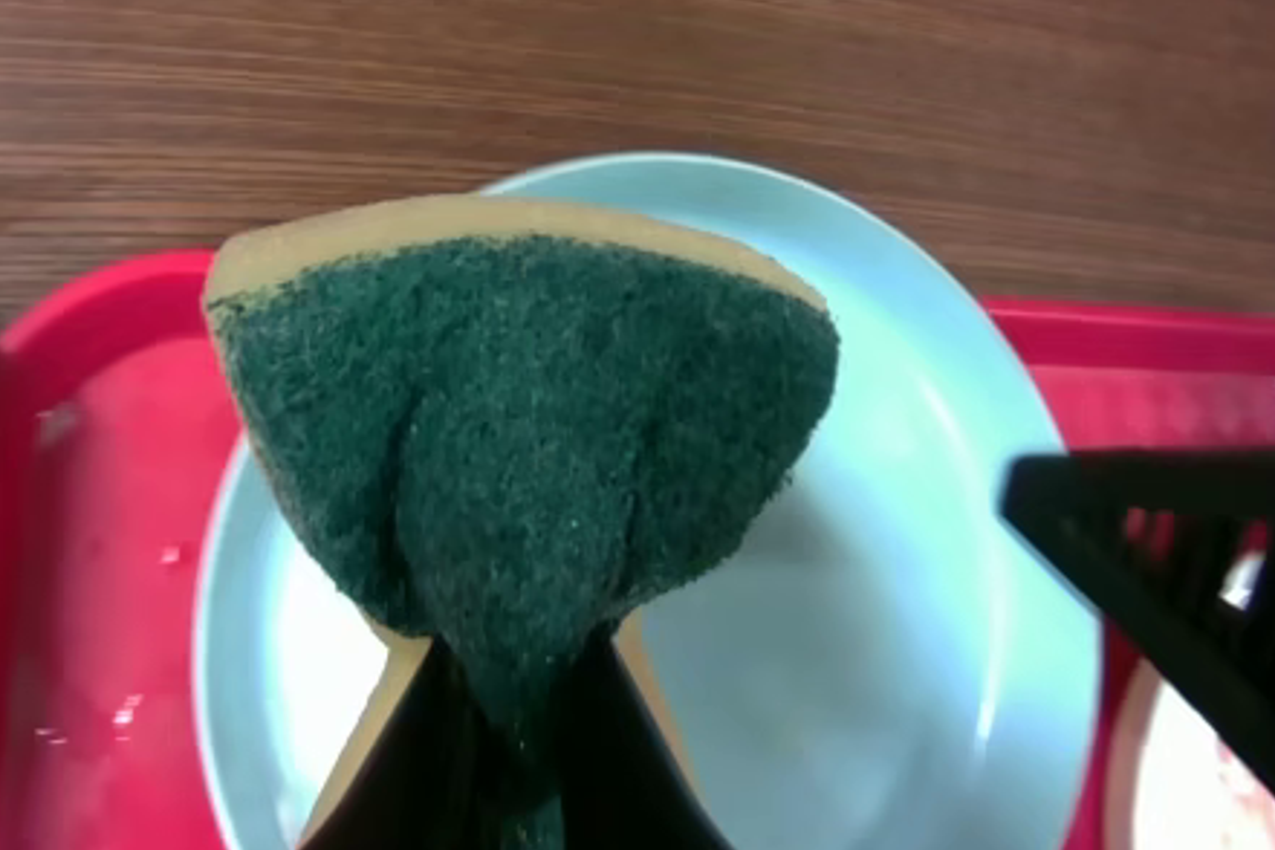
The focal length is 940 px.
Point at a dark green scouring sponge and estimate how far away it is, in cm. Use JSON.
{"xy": [530, 371], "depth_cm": 7.8}
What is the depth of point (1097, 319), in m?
0.260
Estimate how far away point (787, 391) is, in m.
0.084
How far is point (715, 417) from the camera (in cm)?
8.3
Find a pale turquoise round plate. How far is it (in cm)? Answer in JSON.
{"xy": [877, 654], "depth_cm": 22.1}
